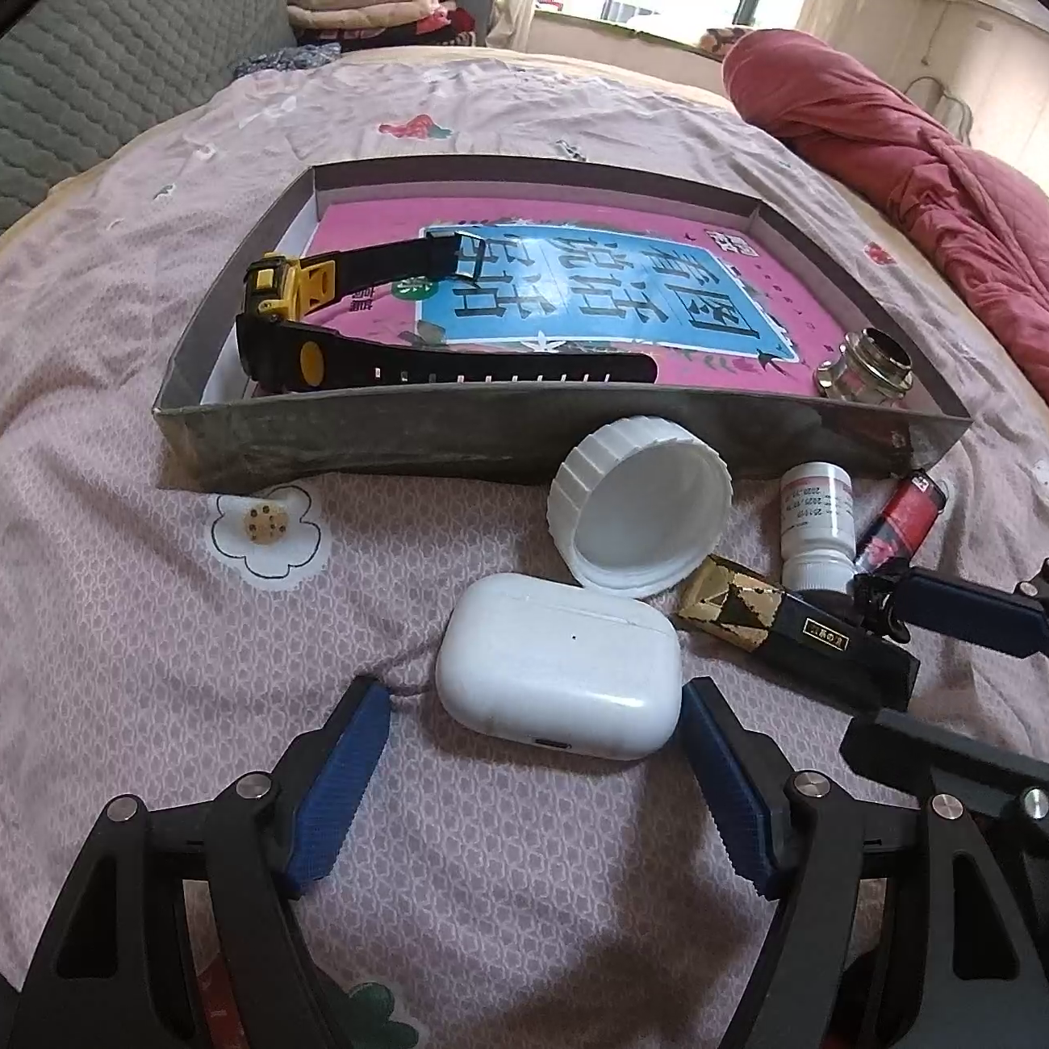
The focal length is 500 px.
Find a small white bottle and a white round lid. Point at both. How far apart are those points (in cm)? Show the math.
Small white bottle: pixel (817, 522), depth ≈ 14.1 cm
White round lid: pixel (637, 504), depth ≈ 12.4 cm
Gap across the image ≈ 6.4 cm
Depth gap = 14.1 − 12.4 = 1.7 cm
Distance = √(gap across the image² + depth gap²) = √(6.4² + 1.7²) = 6.6 cm
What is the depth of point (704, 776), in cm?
9.5
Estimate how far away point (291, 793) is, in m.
0.070
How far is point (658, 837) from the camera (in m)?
0.102
